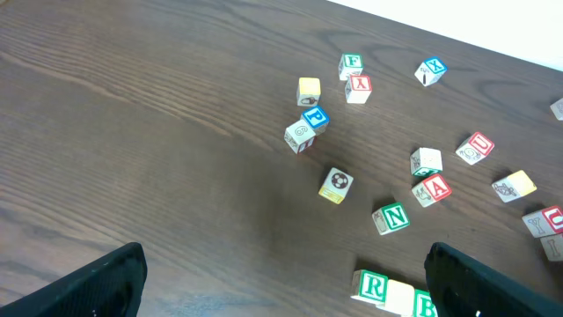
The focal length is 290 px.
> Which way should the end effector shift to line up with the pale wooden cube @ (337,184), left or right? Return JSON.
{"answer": "right"}
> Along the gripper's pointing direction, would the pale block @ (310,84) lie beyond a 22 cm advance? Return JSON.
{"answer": true}
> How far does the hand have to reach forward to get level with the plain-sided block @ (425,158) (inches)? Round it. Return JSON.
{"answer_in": 11}
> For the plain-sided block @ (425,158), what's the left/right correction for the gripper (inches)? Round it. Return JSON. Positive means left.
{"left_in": -7}
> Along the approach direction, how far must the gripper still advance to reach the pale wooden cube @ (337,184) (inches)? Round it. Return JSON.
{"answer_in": 9}
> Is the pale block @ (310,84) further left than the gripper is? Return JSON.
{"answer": false}
